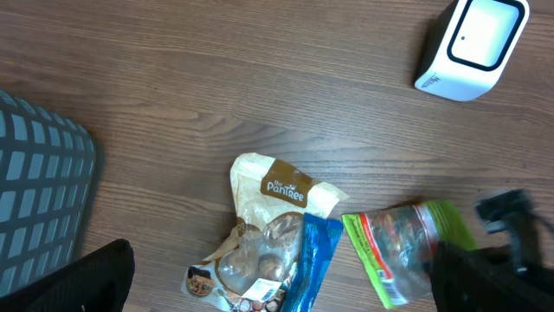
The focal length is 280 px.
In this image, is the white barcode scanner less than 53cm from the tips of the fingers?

Yes

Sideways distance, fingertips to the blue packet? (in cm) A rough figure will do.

Right: 6cm

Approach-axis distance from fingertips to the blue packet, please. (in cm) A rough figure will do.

About 23cm

